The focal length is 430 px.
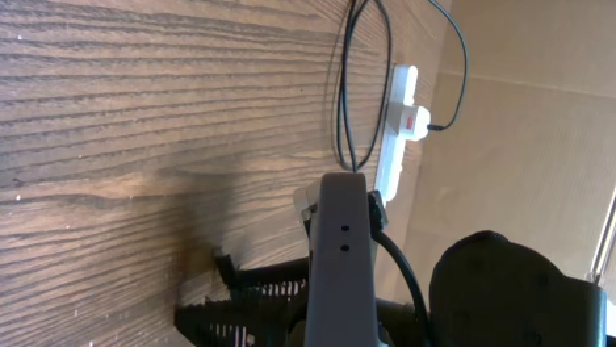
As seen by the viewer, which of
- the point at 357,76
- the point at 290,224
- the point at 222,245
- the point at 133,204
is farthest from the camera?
the point at 357,76

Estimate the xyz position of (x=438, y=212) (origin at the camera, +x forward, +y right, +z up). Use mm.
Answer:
(1013, 318, -94)

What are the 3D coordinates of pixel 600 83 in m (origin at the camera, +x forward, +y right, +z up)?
(0.835, 0.607, 0.188)

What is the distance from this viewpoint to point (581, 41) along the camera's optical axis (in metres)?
0.845

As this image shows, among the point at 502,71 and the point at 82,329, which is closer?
the point at 82,329

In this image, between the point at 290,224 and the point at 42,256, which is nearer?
the point at 42,256

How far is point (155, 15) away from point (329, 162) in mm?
273

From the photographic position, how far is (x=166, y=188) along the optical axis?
0.800 ft

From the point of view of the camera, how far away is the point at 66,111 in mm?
183

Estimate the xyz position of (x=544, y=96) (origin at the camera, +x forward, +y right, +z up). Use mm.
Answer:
(885, 512, 167)

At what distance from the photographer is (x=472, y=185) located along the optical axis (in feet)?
3.185

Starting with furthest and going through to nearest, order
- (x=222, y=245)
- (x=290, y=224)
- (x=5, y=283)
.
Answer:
1. (x=290, y=224)
2. (x=222, y=245)
3. (x=5, y=283)

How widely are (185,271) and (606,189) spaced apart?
913 millimetres

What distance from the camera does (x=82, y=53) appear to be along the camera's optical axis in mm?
184

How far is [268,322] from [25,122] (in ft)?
0.463

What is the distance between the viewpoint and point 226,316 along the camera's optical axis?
0.819ft

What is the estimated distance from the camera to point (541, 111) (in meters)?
0.890

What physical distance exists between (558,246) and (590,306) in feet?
2.856

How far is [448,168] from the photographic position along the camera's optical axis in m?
0.993

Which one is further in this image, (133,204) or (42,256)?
(133,204)

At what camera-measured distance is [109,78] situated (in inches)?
7.80

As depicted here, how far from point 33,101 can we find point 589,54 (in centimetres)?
98.4

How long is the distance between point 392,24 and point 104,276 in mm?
483
